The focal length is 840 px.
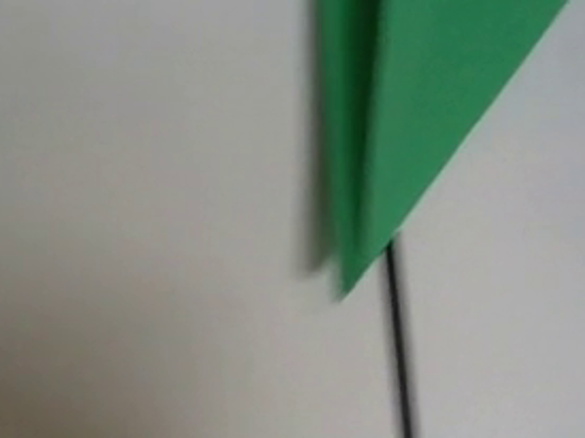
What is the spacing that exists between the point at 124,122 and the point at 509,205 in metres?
0.071

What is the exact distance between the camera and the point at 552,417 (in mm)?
146

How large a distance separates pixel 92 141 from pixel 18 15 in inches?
0.59

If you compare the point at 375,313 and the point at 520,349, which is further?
the point at 520,349

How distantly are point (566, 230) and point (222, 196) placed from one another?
0.242 feet

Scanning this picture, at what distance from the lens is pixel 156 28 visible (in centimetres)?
10.2

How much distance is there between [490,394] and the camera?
0.445 ft

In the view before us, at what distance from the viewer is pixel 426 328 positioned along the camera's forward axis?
12.7cm

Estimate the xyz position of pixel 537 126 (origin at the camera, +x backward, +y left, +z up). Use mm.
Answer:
(-148, -42, 16)

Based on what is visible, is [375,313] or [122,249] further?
[375,313]

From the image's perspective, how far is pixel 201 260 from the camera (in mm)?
103

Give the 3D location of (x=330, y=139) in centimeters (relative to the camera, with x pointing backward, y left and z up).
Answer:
(-11.7, -0.5, 1.1)

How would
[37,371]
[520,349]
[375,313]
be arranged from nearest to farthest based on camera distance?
[37,371] → [375,313] → [520,349]

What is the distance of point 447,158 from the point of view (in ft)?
0.433

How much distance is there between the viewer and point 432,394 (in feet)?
0.418

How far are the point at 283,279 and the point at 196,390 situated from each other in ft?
0.063

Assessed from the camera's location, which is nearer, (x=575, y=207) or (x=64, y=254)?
(x=64, y=254)

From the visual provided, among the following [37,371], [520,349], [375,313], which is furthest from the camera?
[520,349]

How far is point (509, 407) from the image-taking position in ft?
0.455

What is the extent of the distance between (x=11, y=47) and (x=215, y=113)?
0.026m

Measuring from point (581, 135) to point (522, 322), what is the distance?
0.124 feet

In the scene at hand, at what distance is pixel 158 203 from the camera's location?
0.329 feet

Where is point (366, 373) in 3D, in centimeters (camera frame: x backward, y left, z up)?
(-11.9, -1.1, -2.2)
